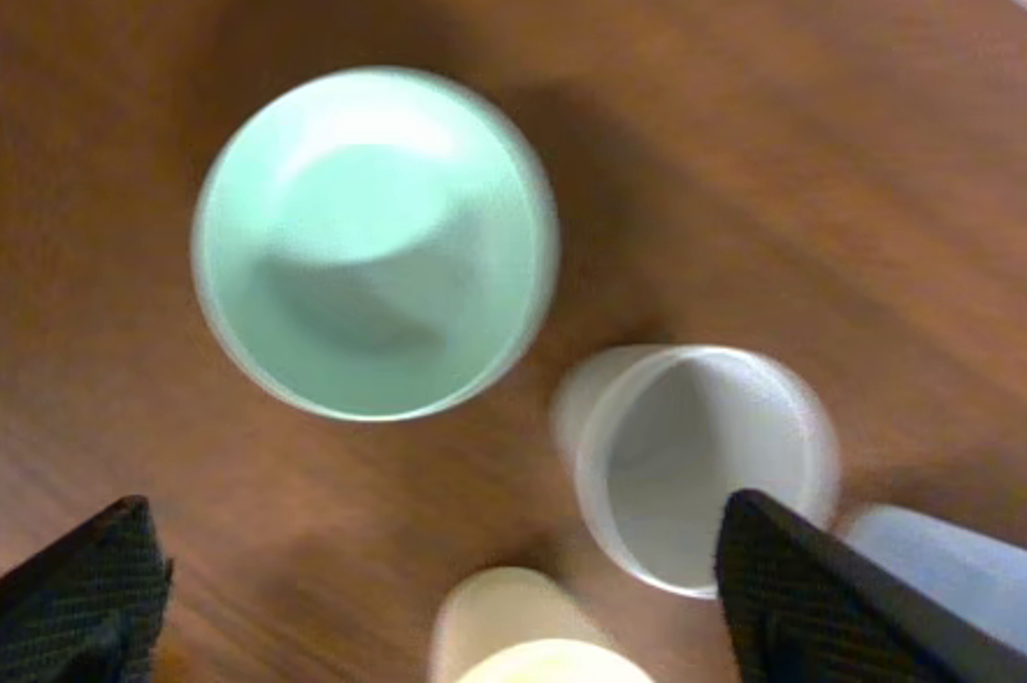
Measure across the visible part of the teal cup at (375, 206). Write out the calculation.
True size ≈ 12.3 cm
Edge pixels: (375, 68), (375, 419)
Size in the image = 419 - 68 = 351 px
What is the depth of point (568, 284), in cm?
31.0
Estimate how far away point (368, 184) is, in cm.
30.0
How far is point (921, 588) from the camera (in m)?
0.325
